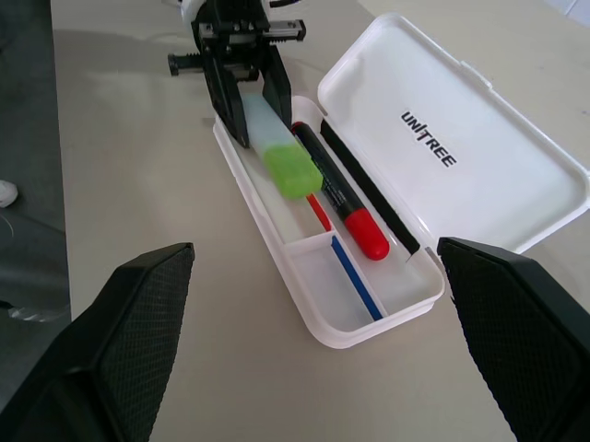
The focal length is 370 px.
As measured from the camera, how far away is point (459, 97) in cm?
24.6

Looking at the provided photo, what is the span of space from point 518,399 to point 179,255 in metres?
0.079

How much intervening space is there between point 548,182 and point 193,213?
0.216 meters

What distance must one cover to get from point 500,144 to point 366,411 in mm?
175

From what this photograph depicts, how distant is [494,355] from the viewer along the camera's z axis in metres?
0.075

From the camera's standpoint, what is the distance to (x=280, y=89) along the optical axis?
27.2cm

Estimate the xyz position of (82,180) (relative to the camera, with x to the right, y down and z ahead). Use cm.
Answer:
(-14.4, -2.8, 25.0)

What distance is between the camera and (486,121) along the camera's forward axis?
0.230 m

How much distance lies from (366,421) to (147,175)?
0.688 ft

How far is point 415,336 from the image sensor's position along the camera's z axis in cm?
21.4

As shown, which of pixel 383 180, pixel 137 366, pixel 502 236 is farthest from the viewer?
pixel 383 180

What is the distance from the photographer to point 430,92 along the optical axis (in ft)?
0.856

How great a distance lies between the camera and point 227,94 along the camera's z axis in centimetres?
25.5

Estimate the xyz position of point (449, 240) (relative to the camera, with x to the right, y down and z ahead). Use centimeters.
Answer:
(4.4, 0.5, 10.0)

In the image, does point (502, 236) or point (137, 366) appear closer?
point (137, 366)

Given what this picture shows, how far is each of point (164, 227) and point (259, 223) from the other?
0.062 meters

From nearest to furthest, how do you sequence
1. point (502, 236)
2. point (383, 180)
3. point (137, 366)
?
1. point (137, 366)
2. point (502, 236)
3. point (383, 180)

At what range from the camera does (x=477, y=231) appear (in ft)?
0.733

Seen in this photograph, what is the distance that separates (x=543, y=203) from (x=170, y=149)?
9.86 inches

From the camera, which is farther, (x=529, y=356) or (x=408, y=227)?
(x=408, y=227)

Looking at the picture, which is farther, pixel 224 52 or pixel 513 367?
pixel 224 52

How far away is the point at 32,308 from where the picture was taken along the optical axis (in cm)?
41.8

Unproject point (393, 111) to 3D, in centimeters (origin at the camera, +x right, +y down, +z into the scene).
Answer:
(7.9, -8.4, 27.6)
